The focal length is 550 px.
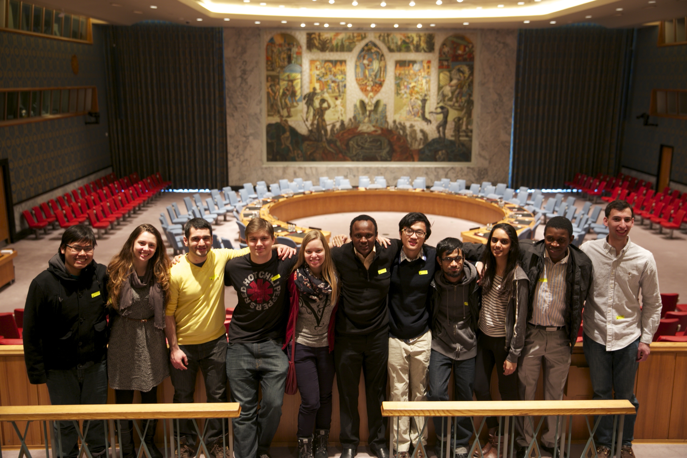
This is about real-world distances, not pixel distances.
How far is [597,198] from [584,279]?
16.4 metres

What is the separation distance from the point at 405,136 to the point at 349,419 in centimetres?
1619

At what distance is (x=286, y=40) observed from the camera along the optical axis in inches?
726

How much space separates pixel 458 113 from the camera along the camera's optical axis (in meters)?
19.2

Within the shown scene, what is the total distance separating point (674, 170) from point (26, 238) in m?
17.8

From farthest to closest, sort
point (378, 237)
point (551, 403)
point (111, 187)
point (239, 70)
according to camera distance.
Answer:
1. point (239, 70)
2. point (111, 187)
3. point (378, 237)
4. point (551, 403)

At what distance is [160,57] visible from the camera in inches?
732

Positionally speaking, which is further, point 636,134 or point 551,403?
point 636,134

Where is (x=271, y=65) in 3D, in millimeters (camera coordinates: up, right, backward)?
(5510, -2418, -18594)

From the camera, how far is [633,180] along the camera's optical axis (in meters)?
17.6

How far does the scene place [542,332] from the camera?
3.85 meters

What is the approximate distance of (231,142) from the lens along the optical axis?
19.3 meters

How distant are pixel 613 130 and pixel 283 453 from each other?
63.2 feet

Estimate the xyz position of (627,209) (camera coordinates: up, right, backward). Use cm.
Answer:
(13, 195, -378)

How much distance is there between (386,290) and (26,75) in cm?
1288

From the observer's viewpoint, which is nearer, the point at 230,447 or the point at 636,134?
the point at 230,447

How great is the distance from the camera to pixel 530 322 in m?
3.86

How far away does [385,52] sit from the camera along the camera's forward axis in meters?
18.6

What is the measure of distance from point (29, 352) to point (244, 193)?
1263 centimetres

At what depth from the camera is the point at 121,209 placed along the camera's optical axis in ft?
47.5

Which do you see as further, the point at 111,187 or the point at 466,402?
the point at 111,187

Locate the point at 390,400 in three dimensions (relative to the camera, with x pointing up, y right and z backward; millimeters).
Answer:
(-1278, 354, -4117)

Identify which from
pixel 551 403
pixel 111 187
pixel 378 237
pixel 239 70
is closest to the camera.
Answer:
pixel 551 403
